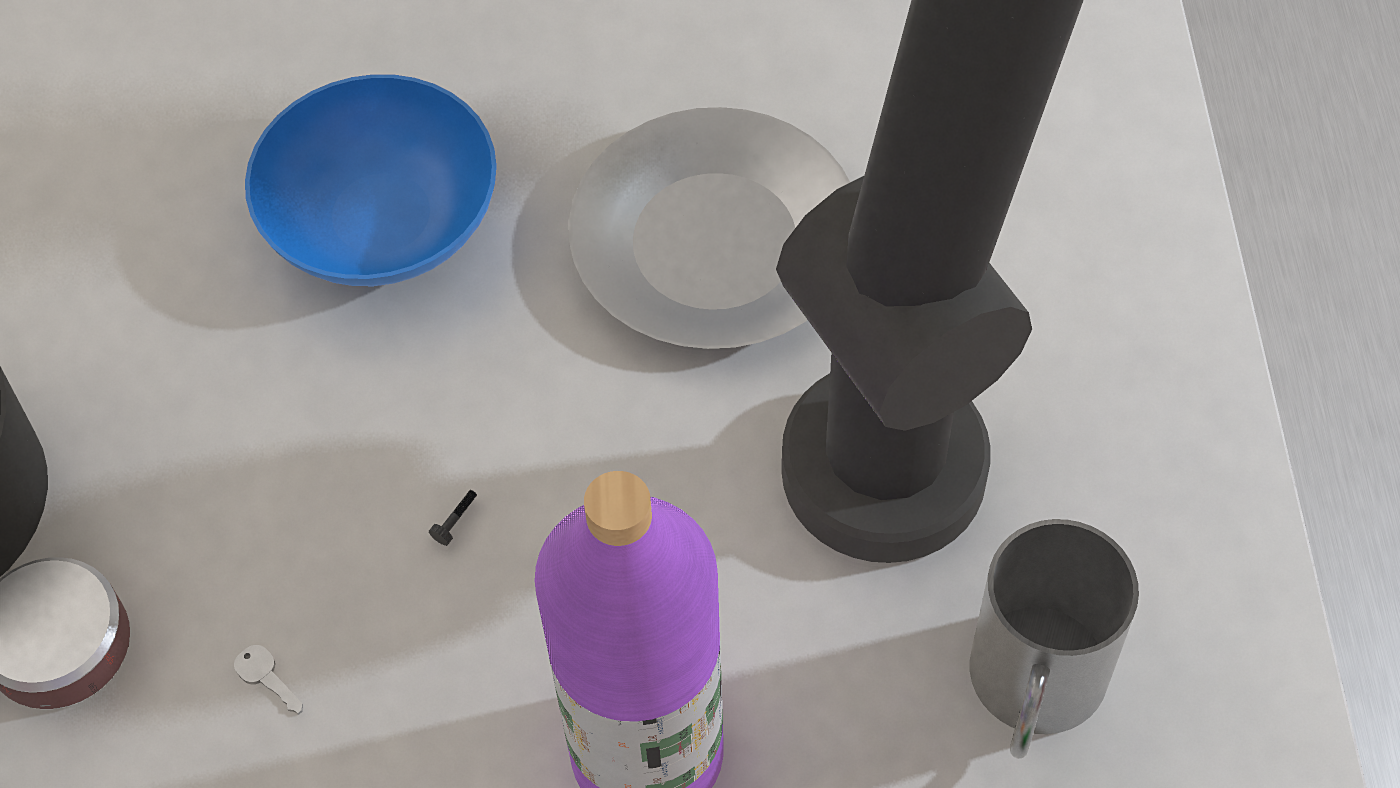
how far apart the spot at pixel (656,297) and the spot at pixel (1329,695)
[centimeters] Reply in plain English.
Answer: approx 48cm
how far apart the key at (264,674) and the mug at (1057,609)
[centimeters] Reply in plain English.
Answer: approx 47cm
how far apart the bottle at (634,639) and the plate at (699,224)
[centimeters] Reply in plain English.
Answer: approx 47cm
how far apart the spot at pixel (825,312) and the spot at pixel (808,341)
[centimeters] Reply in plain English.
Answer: approx 24cm
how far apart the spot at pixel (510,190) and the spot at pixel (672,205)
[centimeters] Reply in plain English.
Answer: approx 11cm
